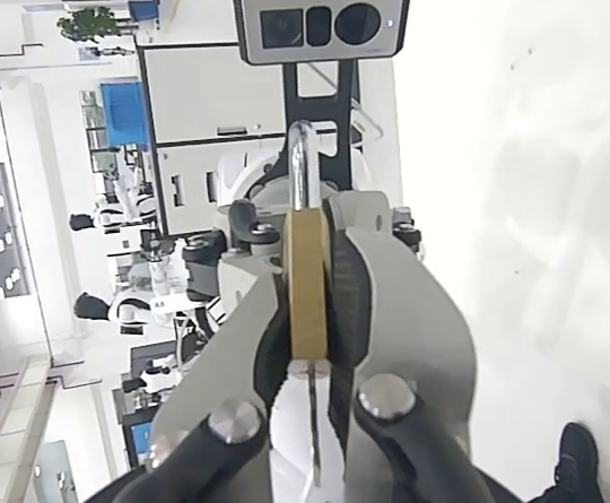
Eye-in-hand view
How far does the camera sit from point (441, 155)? 0.573 m
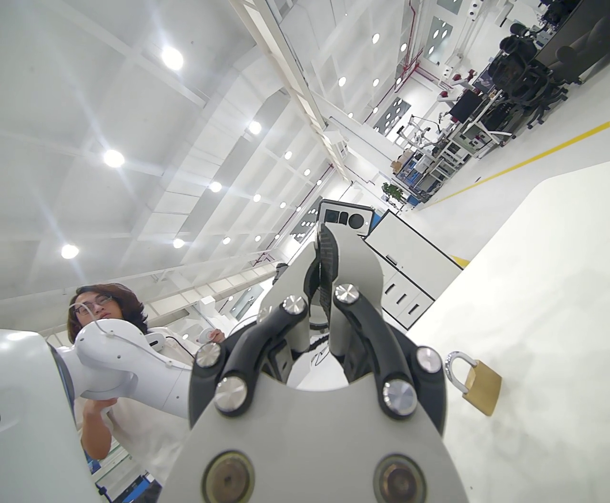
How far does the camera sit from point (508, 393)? 0.215 m
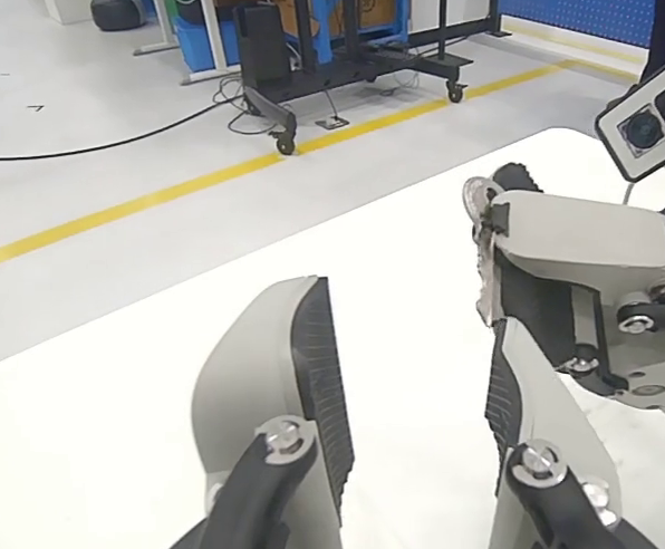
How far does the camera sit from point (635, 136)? 0.211 m
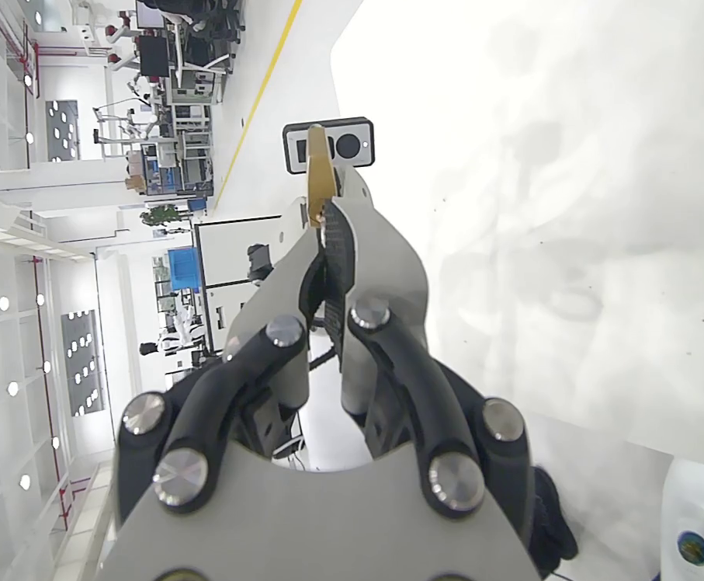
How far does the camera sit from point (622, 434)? 0.359 m
